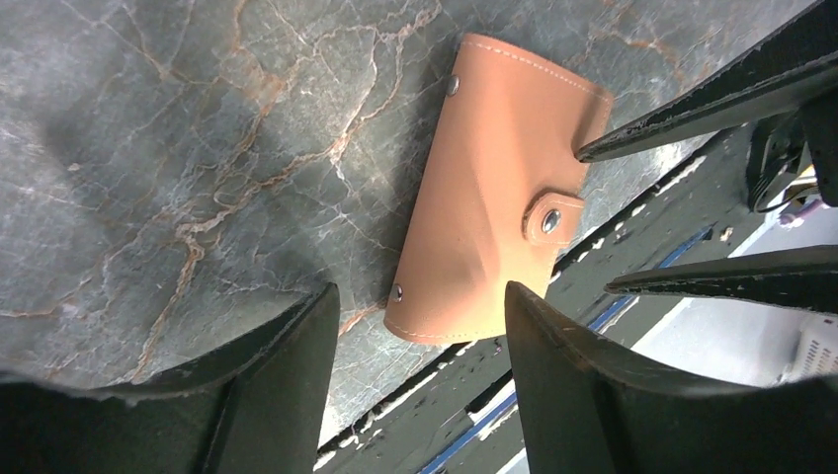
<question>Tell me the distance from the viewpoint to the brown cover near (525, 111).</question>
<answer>I'd say 13.8 centimetres.</answer>
